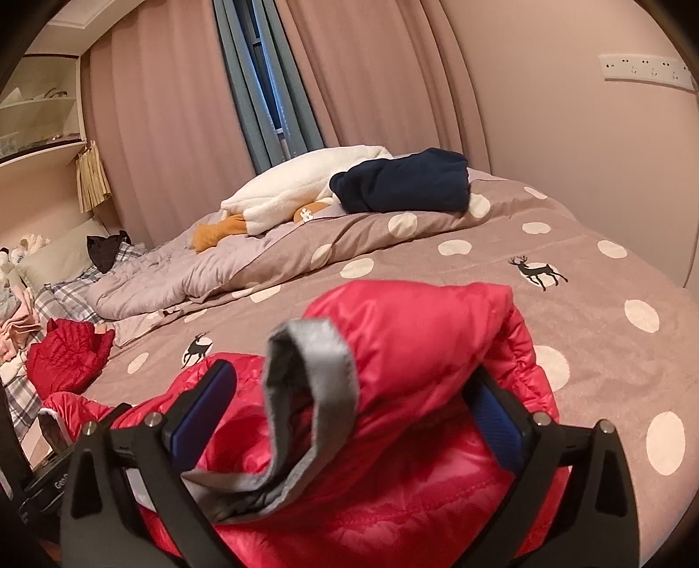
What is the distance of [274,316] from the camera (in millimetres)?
451

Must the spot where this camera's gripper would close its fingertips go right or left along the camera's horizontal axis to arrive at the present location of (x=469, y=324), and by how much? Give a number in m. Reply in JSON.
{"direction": "right", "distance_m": 0.040}

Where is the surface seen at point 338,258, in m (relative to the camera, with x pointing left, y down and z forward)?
(0.027, -0.058, 0.552)

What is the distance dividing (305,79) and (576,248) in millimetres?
1273

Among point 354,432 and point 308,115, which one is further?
point 308,115

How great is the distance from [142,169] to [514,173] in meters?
2.04

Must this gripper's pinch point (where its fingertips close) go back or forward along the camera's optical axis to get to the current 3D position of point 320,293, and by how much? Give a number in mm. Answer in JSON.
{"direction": "forward", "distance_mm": 345}

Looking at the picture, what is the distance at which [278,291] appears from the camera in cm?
52.7

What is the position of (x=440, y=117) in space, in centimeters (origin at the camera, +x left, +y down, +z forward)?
(-45.8, -87.5, 114.2)

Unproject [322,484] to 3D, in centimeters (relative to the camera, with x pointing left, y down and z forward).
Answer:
(1.1, 7.4, 7.9)

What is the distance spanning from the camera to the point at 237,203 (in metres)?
0.70

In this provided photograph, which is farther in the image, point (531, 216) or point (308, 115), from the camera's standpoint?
point (308, 115)

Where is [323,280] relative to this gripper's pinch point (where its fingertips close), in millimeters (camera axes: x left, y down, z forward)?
(55, -47, 382)

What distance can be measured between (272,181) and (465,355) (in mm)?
749

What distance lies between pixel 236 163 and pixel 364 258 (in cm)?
106.2

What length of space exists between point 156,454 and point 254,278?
0.53 m

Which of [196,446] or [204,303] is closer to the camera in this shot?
[196,446]

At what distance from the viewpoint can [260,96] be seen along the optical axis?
101.9 centimetres

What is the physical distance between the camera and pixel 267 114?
42.37 inches

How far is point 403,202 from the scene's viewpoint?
0.56 meters

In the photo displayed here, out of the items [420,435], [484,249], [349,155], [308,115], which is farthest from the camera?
[308,115]

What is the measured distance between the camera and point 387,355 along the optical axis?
7.4 centimetres

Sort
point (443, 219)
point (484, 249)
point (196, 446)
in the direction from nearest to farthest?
1. point (196, 446)
2. point (484, 249)
3. point (443, 219)

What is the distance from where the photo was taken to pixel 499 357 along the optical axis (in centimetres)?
10.6

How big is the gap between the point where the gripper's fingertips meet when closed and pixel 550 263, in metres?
0.39

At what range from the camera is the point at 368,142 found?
117.7 cm

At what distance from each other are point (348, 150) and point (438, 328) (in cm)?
82.3
